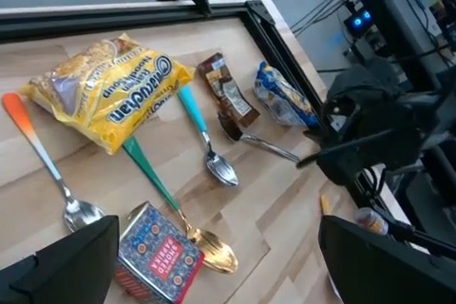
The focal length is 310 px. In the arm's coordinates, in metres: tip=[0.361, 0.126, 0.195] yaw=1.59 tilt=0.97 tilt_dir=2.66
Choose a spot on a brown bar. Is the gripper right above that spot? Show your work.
Brown bar: at (224, 90)
Going straight down, the gripper lands at: (67, 284)
Offset right in the image: about 0.177 m
Offset up in the image: about 0.289 m
Image right, in the arm's axes = (cos(yaw), sin(yaw)) = (cos(1.59), sin(1.59)) = (-0.019, 1.000)
Image up, in the arm's axes = (-sin(yaw), cos(yaw)) = (-1.000, -0.019)
Move = offset right * image right + offset up * image up = 0.177 * (-0.019, 1.000) + 0.289 * (-1.000, -0.019) = (-0.292, 0.172) m
Goal = tip + move = (0.361, 0.126) + (-0.292, 0.172) = (0.069, 0.298) m
Distance to move = sqrt((-0.292)^2 + 0.172^2) = 0.339 m
Lined up (within 0.02 m)? 0.339 >= 0.02, so no
